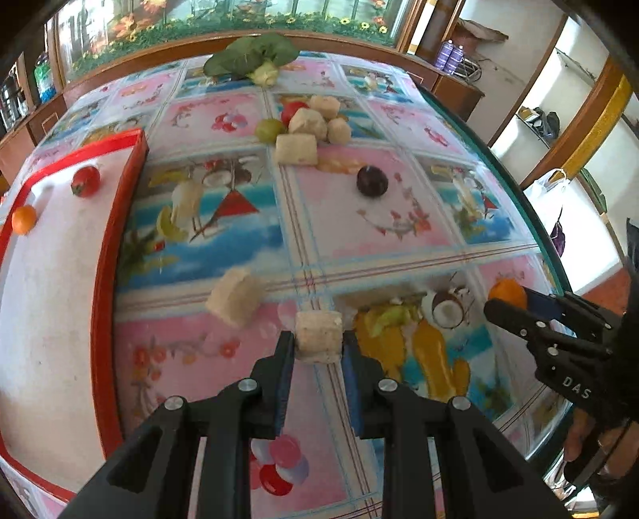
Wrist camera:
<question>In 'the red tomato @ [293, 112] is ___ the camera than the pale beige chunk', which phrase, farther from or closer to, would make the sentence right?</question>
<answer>Farther from</answer>
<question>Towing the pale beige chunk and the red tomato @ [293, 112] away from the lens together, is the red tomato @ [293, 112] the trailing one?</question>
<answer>No</answer>
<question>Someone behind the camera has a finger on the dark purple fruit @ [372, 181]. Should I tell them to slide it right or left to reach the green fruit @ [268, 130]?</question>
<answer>Left</answer>
